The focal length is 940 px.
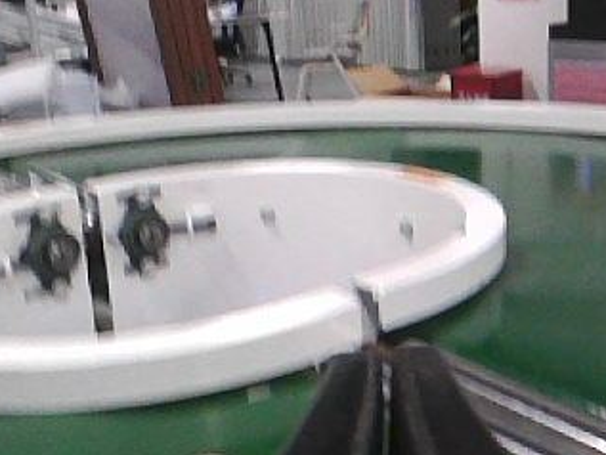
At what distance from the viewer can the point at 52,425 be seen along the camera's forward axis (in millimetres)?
636

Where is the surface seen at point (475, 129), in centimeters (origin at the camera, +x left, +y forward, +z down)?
(-29.7, 160.6, -17.0)

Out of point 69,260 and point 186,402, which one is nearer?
point 186,402

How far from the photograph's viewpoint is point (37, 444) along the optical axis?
617mm

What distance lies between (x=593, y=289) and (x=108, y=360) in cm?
42.0

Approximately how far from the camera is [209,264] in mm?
1201

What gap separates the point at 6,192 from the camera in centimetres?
135.5

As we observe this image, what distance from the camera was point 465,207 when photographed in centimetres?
94.8

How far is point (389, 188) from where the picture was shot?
3.644ft

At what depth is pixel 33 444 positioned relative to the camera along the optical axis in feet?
2.024

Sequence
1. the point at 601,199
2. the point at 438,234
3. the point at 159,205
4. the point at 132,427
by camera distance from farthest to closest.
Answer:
the point at 159,205
the point at 601,199
the point at 438,234
the point at 132,427

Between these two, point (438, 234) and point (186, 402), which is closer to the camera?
point (186, 402)

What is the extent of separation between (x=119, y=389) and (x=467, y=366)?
242 millimetres

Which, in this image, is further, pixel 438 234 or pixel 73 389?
pixel 438 234

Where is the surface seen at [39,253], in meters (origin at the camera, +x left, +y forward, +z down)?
(0.291, 1.078, 0.028)

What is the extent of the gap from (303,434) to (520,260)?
0.842m

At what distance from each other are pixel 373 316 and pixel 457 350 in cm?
6.9

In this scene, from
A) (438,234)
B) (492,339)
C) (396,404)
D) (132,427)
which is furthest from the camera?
(438,234)

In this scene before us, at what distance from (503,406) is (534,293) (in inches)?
8.66

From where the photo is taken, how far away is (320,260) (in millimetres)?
1176

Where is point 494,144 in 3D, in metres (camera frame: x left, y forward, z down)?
(-0.302, 1.472, -0.132)

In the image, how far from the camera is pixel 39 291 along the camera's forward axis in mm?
1099

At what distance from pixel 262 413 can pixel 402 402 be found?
21.34 inches
